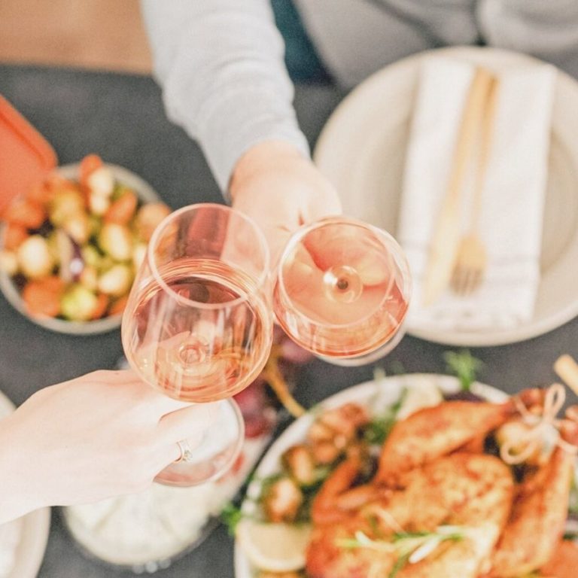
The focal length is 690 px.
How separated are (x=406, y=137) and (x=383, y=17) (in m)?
0.20

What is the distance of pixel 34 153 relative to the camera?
92 centimetres

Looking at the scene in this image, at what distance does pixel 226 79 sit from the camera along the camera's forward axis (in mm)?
824

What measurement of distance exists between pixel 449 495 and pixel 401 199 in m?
0.39

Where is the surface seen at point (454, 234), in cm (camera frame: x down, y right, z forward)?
(-7, 21, 87)

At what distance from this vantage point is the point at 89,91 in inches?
37.5

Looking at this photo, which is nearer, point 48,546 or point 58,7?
point 48,546

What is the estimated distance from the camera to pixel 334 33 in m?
1.00

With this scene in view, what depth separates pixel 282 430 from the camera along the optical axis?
84 cm

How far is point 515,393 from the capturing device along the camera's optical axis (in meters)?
0.85

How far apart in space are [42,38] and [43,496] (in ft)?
5.33

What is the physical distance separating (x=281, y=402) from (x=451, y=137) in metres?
0.42

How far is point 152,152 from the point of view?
95 centimetres

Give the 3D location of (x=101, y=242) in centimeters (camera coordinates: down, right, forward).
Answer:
(-6, -24, 90)

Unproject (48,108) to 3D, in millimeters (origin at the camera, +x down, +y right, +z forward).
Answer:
(-248, -331, 955)

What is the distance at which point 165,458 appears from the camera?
0.54m

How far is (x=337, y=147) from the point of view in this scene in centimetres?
90

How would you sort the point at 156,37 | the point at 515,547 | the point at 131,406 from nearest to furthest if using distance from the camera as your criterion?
the point at 131,406, the point at 515,547, the point at 156,37

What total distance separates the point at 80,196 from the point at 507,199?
553mm

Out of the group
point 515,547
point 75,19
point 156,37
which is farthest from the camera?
point 75,19

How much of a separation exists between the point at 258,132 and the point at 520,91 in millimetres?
359

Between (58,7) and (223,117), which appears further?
(58,7)

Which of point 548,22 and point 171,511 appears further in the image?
point 548,22
